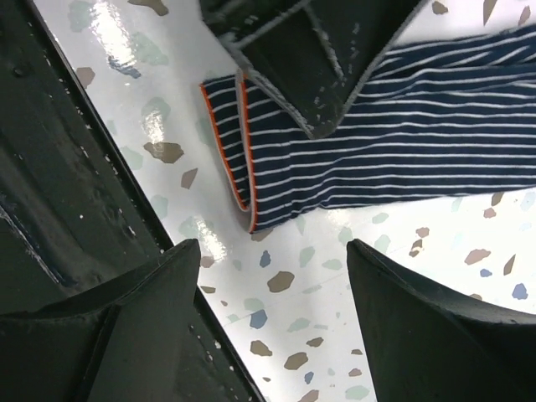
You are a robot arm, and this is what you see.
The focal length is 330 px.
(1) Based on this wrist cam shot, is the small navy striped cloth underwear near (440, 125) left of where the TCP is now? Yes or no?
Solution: no
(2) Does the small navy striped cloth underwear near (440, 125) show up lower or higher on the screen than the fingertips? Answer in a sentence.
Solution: The small navy striped cloth underwear near (440, 125) is higher in the picture.
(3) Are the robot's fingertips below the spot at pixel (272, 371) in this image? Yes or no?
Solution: No.
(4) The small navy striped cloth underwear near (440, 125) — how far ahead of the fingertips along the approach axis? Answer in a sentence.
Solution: The fingertips would draw even with the small navy striped cloth underwear near (440, 125) after a forward move of 71 millimetres.
